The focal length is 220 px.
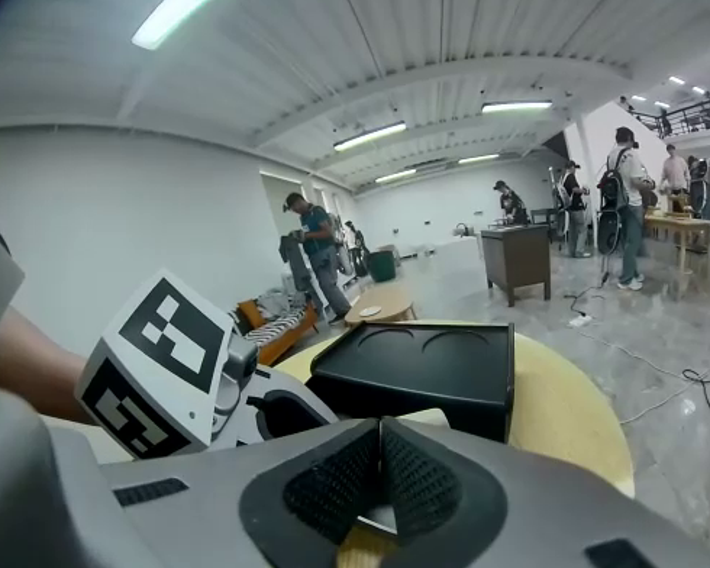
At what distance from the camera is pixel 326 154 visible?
4.115 m

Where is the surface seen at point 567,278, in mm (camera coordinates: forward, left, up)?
(2007, -2601, 139)

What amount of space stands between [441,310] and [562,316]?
1258 mm

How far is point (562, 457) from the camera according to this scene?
118 millimetres

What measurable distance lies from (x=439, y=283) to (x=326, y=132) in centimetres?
310.0

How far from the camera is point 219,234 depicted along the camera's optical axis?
2440 millimetres

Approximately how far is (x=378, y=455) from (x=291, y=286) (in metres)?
3.132

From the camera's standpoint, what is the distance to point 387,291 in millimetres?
1996

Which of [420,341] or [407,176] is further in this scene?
[407,176]

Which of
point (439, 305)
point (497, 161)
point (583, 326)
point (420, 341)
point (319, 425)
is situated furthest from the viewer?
point (497, 161)

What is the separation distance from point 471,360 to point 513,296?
220.8 centimetres

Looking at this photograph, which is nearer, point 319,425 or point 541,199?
point 319,425

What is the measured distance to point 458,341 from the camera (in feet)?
0.859

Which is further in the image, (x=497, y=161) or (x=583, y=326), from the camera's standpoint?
(x=497, y=161)

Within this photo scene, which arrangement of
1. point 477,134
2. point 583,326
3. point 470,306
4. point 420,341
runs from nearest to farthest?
point 420,341, point 583,326, point 470,306, point 477,134

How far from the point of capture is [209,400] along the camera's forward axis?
0.093 meters

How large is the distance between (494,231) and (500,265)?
36.0 centimetres

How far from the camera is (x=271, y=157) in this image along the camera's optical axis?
3.294m

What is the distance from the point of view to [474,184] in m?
4.832

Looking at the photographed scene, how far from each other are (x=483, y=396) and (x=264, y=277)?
3127 mm

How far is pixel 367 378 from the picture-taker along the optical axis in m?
0.245

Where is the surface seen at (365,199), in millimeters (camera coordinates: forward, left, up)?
(5532, -253, 2189)

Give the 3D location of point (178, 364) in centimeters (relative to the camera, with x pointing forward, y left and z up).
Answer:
(9.1, 8.9, -3.7)
